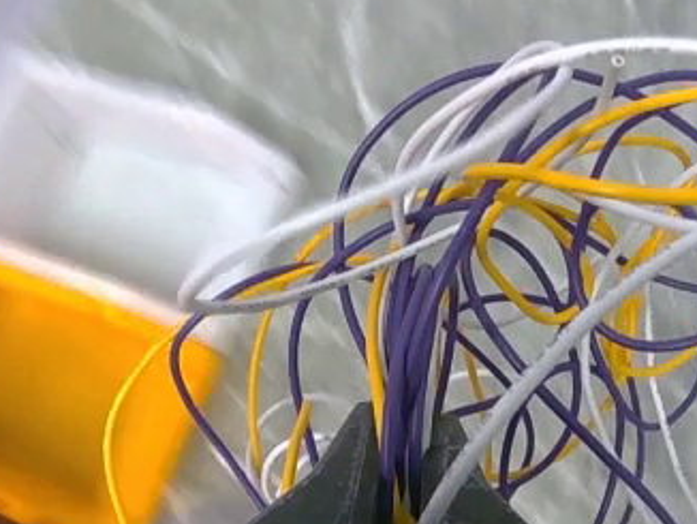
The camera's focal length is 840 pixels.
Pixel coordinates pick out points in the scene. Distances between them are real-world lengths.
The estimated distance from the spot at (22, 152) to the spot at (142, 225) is 3.3in.
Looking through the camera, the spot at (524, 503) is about 17.5in away.
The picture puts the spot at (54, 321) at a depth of 22.0in.
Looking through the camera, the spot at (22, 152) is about 21.9in away.
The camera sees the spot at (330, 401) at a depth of 19.5in.
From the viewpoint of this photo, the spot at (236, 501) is 19.4in away.
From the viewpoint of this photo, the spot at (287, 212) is 20.8in away.
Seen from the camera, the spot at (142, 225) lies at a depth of 22.3in.
